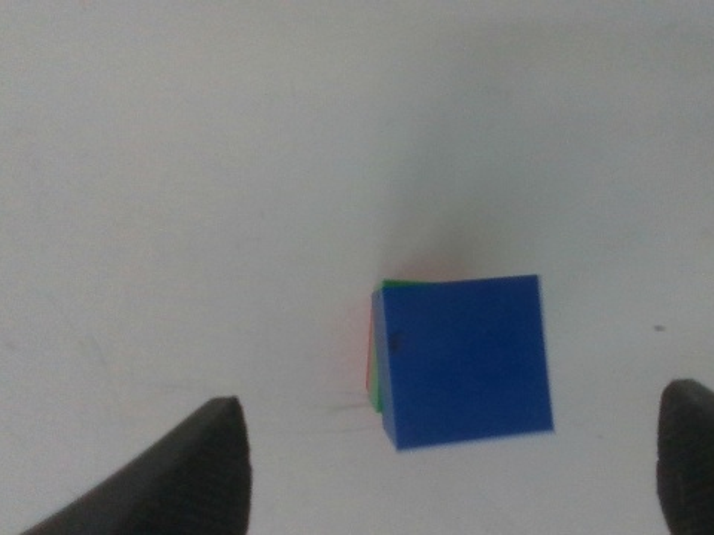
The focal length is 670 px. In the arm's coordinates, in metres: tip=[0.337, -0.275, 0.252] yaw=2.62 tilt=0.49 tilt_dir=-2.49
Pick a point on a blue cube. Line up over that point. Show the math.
Blue cube: pixel (466, 361)
Going straight down, the gripper lands at: (393, 392)
Offset right in the picture ≈ 0.024 m
Offset up in the picture ≈ 0.009 m
Picture right, in the arm's axes = (cos(yaw), sin(yaw)) = (cos(2.62), sin(2.62)) = (-0.867, 0.498)
Picture up, in the arm's axes = (-sin(yaw), cos(yaw)) = (-0.498, -0.867)
Move = offset right × picture right + offset up × picture up = 0.024 × (-0.867, 0.498) + 0.009 × (-0.498, -0.867) = (-0.025, 0.004) m
New position = tip + move = (0.337, -0.275) + (-0.025, 0.004) = (0.312, -0.271) m
Length of the move = √((-0.025)² + 0.004²) = 0.025 m
Lined up already (within 0.02 m)? 0.025 ≥ 0.02, so no
